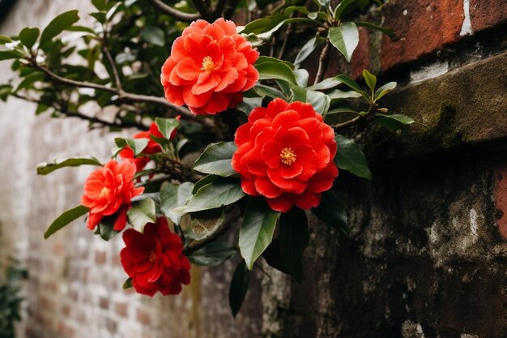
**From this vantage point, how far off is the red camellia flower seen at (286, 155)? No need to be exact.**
Around 58 centimetres.

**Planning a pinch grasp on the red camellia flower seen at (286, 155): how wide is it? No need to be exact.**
roughly 9 centimetres

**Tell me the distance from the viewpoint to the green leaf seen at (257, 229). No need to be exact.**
The depth is 60 centimetres.

